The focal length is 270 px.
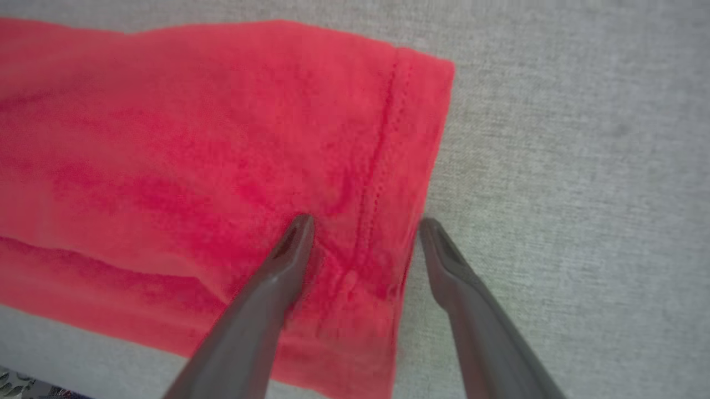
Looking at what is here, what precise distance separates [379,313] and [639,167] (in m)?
0.10

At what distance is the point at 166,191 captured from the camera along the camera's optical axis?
0.336 feet

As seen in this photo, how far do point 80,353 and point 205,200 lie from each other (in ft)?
0.39

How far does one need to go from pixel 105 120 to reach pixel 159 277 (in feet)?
0.21

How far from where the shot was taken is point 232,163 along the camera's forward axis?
0.10 metres

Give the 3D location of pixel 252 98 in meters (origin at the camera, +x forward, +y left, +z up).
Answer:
(0.094, 0.036, 0.034)

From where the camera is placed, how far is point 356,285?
0.10 meters

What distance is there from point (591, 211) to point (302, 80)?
0.355 feet

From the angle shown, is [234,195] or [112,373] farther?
[112,373]

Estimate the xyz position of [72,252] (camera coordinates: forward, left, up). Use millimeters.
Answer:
(111, 121, -23)

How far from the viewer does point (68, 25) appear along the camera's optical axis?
106 millimetres

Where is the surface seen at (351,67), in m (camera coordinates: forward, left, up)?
(0.089, 0.002, 0.043)

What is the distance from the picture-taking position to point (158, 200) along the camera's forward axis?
103 mm

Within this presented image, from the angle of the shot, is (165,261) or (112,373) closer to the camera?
(165,261)

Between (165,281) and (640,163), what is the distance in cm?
18.0

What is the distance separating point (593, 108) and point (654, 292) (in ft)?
0.23

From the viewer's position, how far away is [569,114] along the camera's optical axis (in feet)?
0.29

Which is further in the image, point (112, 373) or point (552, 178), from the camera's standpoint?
point (112, 373)

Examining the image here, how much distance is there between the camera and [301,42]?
89 mm

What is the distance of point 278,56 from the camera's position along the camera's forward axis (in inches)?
3.56

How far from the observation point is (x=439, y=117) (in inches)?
3.62
